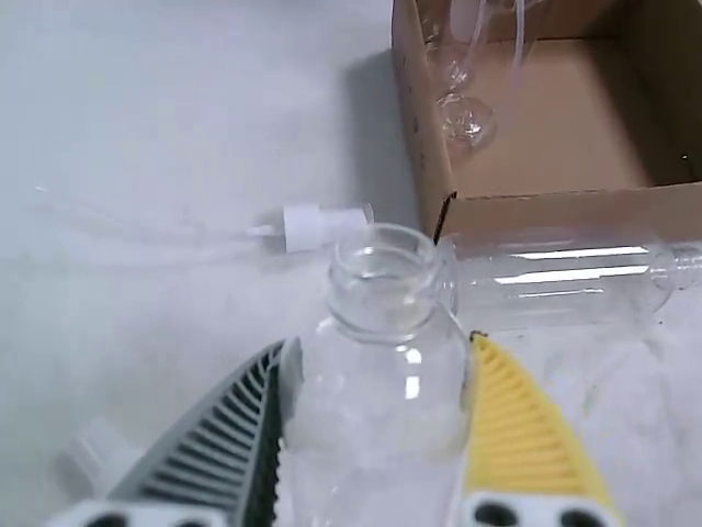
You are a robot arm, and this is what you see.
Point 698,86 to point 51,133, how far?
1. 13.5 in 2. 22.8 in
1
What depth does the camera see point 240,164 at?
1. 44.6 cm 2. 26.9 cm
2
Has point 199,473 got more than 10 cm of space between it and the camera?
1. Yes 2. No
2
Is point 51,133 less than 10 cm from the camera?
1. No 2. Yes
1
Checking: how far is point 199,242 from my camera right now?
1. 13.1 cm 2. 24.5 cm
2
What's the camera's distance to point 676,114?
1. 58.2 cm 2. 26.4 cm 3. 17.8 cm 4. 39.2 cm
2
